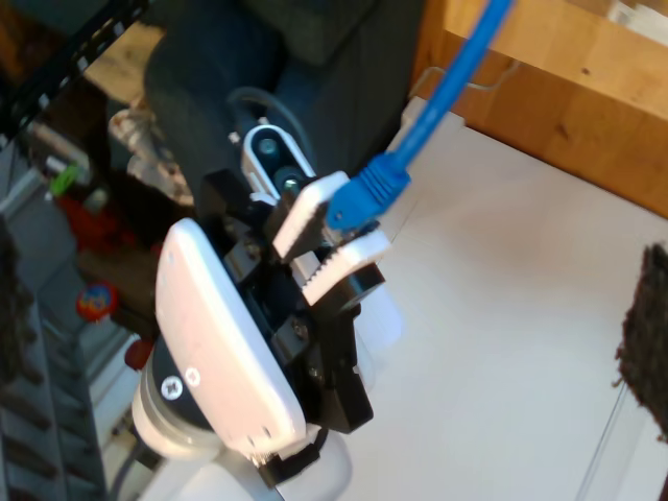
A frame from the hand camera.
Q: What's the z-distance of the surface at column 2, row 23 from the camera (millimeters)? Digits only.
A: 2563
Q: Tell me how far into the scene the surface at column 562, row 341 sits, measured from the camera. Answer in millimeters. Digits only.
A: 1886
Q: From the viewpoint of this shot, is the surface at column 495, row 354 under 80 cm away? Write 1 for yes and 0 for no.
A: 0
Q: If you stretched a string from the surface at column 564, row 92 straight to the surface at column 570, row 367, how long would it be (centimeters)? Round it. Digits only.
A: 85
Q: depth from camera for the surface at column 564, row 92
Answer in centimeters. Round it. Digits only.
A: 201
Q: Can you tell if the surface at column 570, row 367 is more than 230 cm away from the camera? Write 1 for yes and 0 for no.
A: 0
